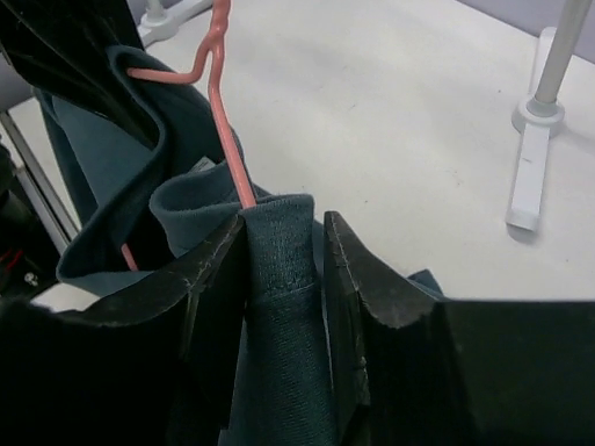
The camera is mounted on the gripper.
What's the sideways correction so the jaws line up with the limp dark slate-blue cloth t-shirt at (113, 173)? Left by 9.6 centimetres.
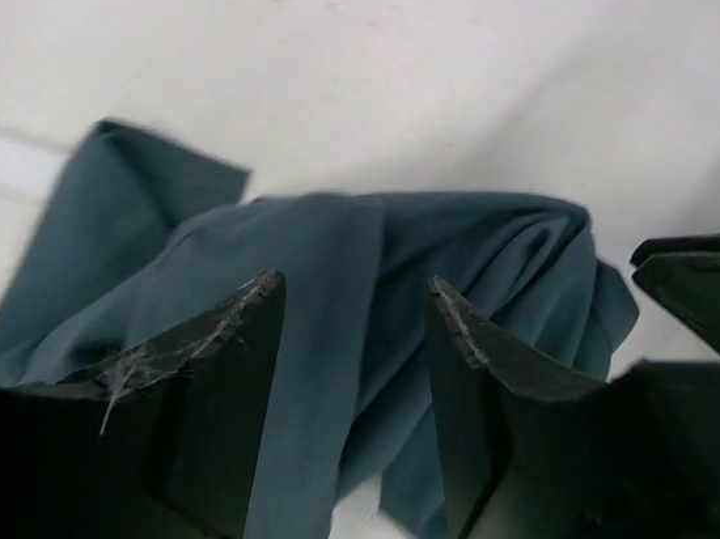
What's the sideways correction so the jaws line up with the limp dark slate-blue cloth t-shirt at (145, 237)? Left by 11.5 centimetres.
